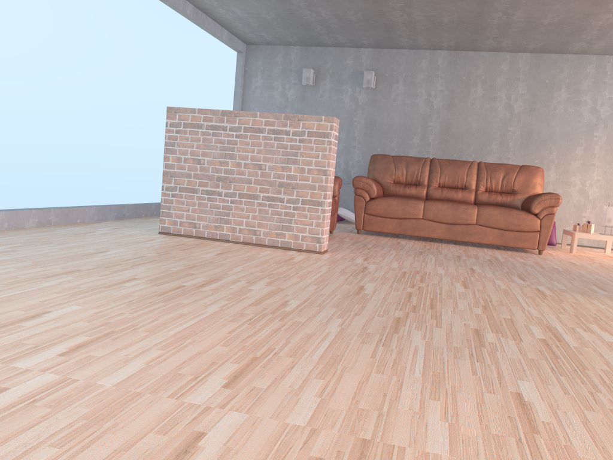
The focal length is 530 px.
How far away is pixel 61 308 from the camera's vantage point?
204 centimetres

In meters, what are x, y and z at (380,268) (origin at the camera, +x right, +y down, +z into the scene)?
(0.52, 0.27, 3.72)

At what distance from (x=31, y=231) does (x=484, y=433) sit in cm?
366

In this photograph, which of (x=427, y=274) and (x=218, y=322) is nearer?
(x=218, y=322)

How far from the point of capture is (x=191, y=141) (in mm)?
4329

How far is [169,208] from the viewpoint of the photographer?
4.42 m

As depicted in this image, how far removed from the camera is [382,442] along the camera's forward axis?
1.21 m

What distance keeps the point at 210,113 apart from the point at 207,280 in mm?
1933

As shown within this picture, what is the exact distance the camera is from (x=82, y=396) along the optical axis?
1303mm

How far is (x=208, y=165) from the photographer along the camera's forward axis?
4309mm

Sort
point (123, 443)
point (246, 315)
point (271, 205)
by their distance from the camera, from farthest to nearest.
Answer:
point (271, 205), point (246, 315), point (123, 443)

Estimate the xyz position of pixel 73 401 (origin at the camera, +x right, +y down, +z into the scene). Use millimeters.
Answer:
(-558, 410, 1273)

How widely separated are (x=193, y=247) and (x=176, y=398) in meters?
2.63

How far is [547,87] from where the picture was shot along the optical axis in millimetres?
6977

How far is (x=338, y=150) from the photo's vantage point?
7720 millimetres

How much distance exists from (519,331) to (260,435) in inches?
60.1

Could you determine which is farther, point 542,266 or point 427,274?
point 542,266

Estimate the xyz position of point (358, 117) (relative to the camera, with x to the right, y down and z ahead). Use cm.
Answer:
(74, -161, 762)

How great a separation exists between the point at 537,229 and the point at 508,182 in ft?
2.93

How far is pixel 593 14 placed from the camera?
211 inches

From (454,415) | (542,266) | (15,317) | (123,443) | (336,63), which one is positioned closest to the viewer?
(123,443)

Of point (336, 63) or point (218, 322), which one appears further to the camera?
point (336, 63)

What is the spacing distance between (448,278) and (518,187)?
3.17m
